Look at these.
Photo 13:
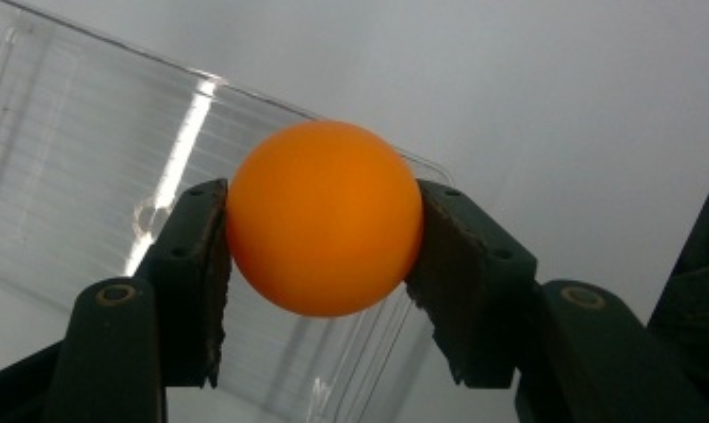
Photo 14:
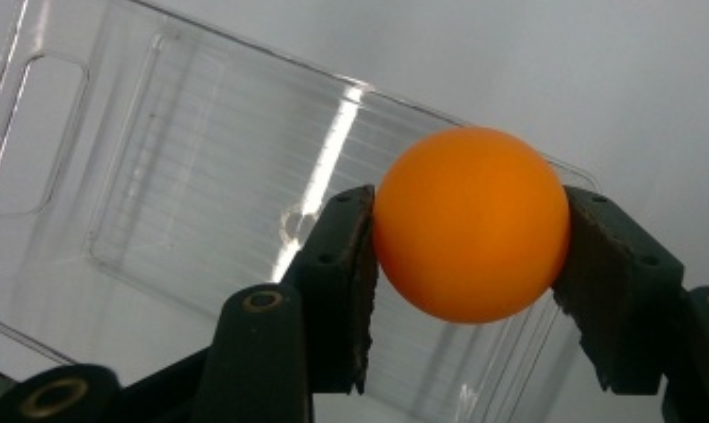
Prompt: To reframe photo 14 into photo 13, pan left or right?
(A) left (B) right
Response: B

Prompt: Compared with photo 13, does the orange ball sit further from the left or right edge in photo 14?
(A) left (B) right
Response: A

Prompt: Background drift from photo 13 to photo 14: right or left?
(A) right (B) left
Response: A

